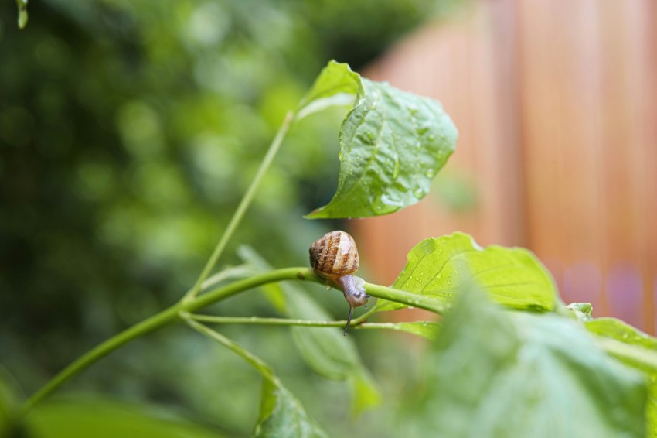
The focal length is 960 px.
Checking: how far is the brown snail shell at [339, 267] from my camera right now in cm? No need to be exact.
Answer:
31
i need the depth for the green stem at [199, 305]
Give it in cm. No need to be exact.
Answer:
31
